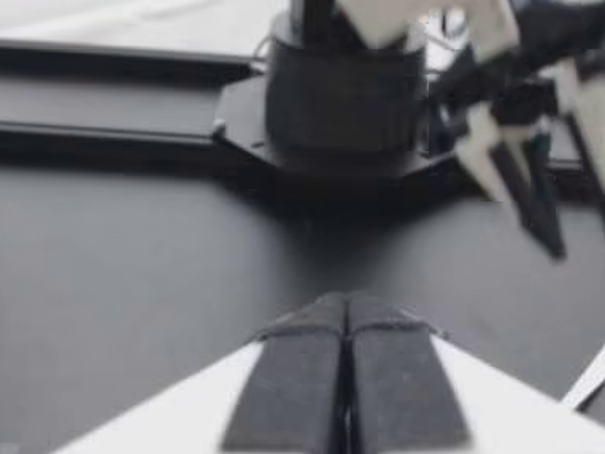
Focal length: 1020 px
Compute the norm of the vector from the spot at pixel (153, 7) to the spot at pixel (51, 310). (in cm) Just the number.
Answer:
52.9
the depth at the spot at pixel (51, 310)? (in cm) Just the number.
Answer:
60.0
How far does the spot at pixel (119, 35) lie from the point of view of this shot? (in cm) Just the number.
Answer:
100.5
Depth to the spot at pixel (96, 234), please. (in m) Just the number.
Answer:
0.672
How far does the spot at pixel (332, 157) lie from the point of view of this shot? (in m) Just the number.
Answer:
0.734
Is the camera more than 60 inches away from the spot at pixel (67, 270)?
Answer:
No.
